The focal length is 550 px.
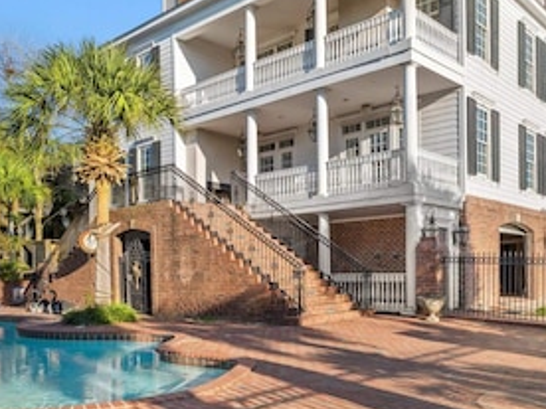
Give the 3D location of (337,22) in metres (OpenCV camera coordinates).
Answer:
(2.18, -5.77, 18.41)

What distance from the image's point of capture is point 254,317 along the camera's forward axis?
12822mm

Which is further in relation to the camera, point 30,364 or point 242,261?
point 242,261

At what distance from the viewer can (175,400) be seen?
5482 mm

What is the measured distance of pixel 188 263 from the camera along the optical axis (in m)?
14.6

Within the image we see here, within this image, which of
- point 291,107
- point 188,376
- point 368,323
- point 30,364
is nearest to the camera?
point 188,376

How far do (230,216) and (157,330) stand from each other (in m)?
3.98

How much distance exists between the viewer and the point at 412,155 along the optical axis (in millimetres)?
13342

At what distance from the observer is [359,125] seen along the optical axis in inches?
702

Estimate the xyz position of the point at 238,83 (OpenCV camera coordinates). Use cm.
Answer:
(-98, -378, 1858)

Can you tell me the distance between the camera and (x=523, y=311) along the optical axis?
13.6 meters

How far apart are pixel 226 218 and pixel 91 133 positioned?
4011 millimetres

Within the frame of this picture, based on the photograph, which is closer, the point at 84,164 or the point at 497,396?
the point at 497,396

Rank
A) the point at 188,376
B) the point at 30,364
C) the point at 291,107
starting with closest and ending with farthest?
the point at 188,376
the point at 30,364
the point at 291,107

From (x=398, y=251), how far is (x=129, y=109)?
8.05 meters

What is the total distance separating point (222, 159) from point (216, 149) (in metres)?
0.42

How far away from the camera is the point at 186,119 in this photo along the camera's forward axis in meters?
19.9

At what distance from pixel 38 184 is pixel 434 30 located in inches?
636

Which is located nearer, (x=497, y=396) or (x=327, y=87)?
(x=497, y=396)

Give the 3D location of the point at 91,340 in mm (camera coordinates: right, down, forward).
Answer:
(-3686, 2871, 11704)

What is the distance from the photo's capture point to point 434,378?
619cm

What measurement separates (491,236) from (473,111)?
3580 millimetres

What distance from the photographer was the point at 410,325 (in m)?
11.5
